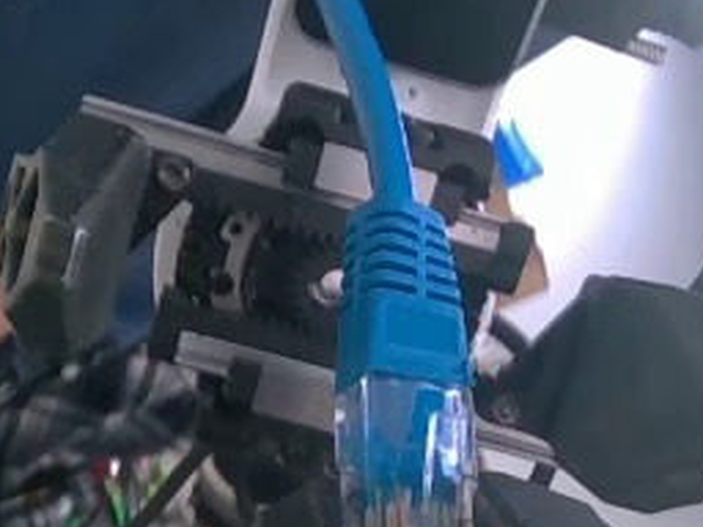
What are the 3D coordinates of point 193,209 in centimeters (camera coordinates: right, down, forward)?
(-2.7, -0.9, 18.8)

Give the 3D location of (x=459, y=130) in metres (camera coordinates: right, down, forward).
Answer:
(0.019, -0.023, 0.196)

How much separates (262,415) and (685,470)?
0.073m

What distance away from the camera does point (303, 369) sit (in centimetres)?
18.9

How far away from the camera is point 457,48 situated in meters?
0.195

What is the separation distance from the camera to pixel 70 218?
0.147 m

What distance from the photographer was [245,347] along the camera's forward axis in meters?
0.190

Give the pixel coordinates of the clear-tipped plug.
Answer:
[410, 454]

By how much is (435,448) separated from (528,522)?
0.018m

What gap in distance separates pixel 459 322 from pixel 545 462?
9.4 centimetres

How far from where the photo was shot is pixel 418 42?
0.194 meters

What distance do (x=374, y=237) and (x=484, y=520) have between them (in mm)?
40

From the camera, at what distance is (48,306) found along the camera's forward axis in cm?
14.8

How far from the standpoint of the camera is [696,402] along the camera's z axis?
17.5cm

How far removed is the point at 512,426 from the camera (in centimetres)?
19.6
